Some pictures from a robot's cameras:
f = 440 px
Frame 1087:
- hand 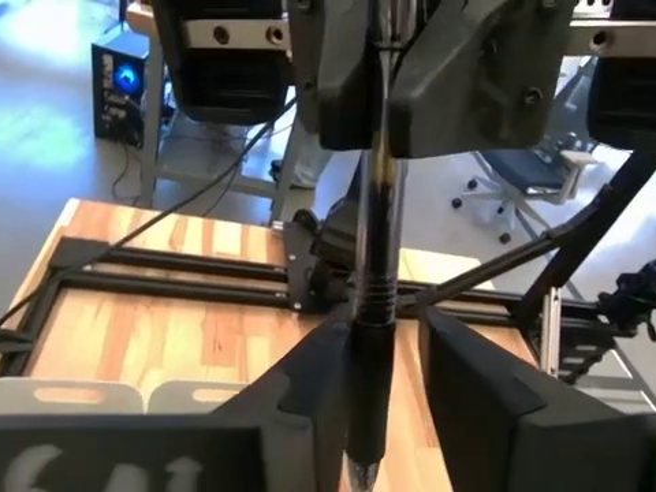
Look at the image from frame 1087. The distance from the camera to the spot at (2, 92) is 2.5 metres.
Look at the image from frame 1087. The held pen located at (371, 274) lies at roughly 0.1 metres from the camera.
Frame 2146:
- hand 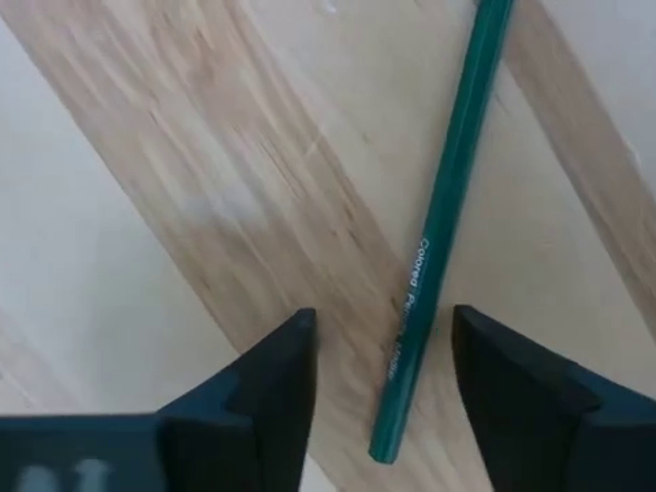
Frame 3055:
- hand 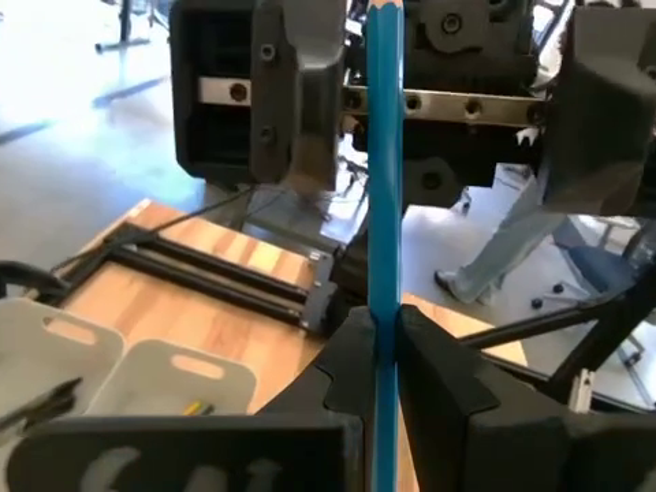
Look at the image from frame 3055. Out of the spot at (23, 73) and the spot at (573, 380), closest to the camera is the spot at (573, 380).
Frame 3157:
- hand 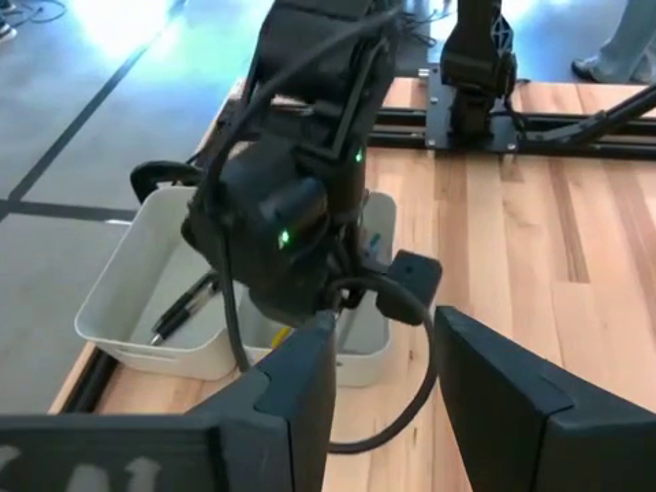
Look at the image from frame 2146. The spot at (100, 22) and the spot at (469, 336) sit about 0.1 metres from each other.
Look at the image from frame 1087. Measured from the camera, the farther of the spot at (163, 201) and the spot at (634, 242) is the spot at (634, 242).
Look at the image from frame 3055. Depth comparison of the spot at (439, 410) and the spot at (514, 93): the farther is the spot at (514, 93).
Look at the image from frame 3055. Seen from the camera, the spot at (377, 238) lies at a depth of 0.1 metres.
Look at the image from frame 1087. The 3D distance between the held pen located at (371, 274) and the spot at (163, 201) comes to 2.2 metres.
